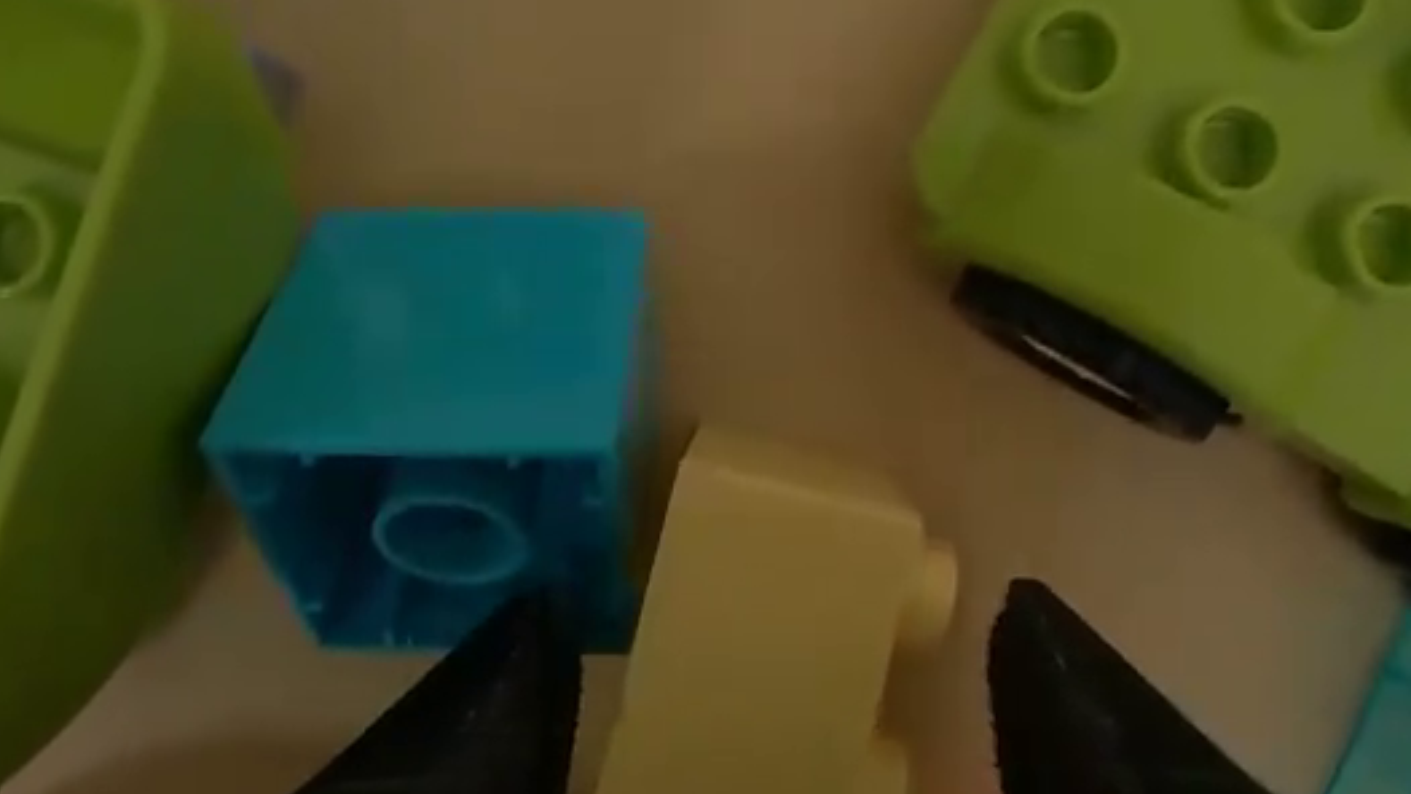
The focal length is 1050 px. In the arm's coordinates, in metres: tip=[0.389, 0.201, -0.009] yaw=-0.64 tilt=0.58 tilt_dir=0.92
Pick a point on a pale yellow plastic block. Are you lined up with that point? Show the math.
Pale yellow plastic block: pixel (755, 669)
Spot straight below the gripper: (779, 639)
Offset right in the image ≈ -0.003 m
Offset up in the image ≈ 0.002 m
Image right, in the arm's axes = (cos(yaw), sin(yaw)) = (cos(-0.64), sin(-0.64)) = (0.802, -0.597)
Image up, in the arm's axes = (-sin(yaw), cos(yaw)) = (0.597, 0.802)
Move = offset right × image right + offset up × image up = -0.003 × (0.802, -0.597) + 0.002 × (0.597, 0.802) = (-0.001, 0.003) m
New position = tip + move = (0.389, 0.201) + (-0.001, 0.003) = (0.388, 0.204) m
Distance to move = √((-0.001)² + 0.003²) = 0.003 m
Lined up (within 0.02 m)? 0.003 < 0.02, so yes
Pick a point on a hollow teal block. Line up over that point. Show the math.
Hollow teal block: pixel (452, 317)
Spot straight below the gripper: (779, 639)
Offset right in the image ≈ -0.029 m
Offset up in the image ≈ 0.029 m
Image right, in the arm's axes = (cos(yaw), sin(yaw)) = (cos(-0.64), sin(-0.64)) = (0.802, -0.597)
Image up, in the arm's axes = (-sin(yaw), cos(yaw)) = (0.597, 0.802)
Move = offset right × image right + offset up × image up = -0.029 × (0.802, -0.597) + 0.029 × (0.597, 0.802) = (-0.006, 0.041) m
New position = tip + move = (0.389, 0.201) + (-0.006, 0.041) = (0.383, 0.242) m
Distance to move = √((-0.006)² + 0.041²) = 0.041 m
Lined up before the move (within 0.02 m)? 0.041 ≥ 0.02, so no
